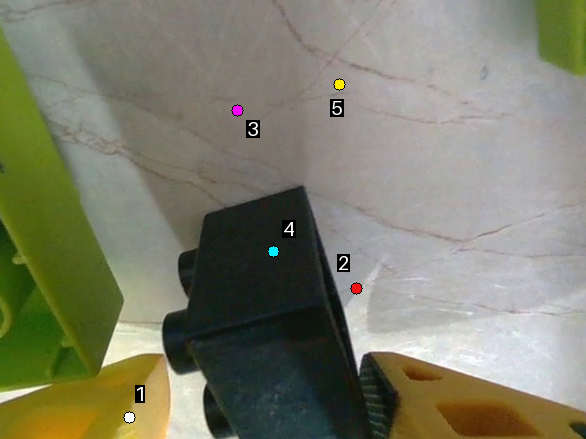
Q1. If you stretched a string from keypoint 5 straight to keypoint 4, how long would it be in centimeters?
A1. 3 cm.

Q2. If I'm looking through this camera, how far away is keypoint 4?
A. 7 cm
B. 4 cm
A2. A

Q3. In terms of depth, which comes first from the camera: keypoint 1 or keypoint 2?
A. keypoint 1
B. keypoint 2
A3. A

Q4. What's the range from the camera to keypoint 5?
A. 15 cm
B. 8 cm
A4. B

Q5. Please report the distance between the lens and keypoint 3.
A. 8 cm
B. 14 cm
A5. A

